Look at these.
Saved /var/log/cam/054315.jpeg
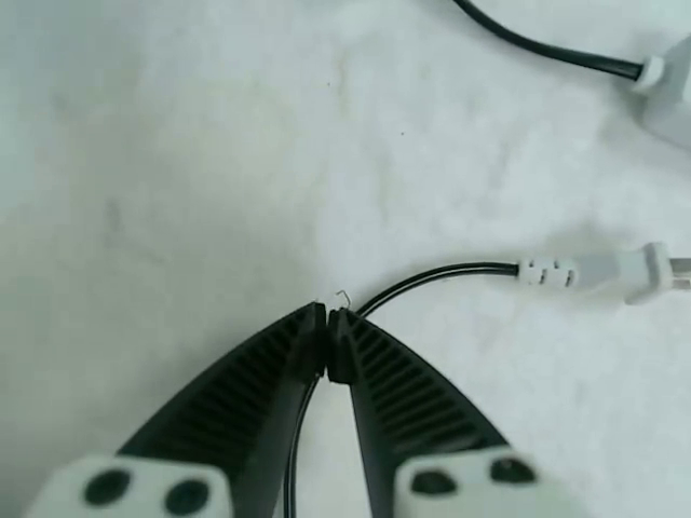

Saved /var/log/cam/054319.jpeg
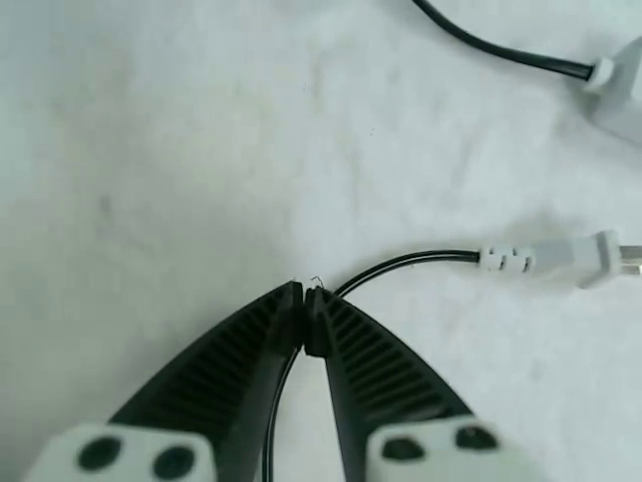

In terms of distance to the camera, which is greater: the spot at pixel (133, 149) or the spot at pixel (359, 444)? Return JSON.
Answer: {"result": "spot at pixel (133, 149)"}
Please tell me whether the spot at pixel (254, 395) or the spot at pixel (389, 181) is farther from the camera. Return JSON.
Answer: {"result": "spot at pixel (389, 181)"}
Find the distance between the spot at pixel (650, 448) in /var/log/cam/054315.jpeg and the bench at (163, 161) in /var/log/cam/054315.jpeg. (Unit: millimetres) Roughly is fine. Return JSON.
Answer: {"result_mm": 178}
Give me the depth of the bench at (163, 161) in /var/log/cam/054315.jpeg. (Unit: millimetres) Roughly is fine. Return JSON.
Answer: {"result_mm": 153}
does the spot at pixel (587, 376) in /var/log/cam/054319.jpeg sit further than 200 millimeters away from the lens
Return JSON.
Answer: {"result": false}
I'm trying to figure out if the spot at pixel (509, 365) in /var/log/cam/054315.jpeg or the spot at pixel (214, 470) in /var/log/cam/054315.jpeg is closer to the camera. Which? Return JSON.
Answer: {"result": "spot at pixel (214, 470) in /var/log/cam/054315.jpeg"}
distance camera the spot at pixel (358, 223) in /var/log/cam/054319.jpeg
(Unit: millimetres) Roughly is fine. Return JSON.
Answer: {"result_mm": 156}
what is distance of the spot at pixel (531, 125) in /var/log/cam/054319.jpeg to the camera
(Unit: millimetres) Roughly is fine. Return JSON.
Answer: {"result_mm": 165}
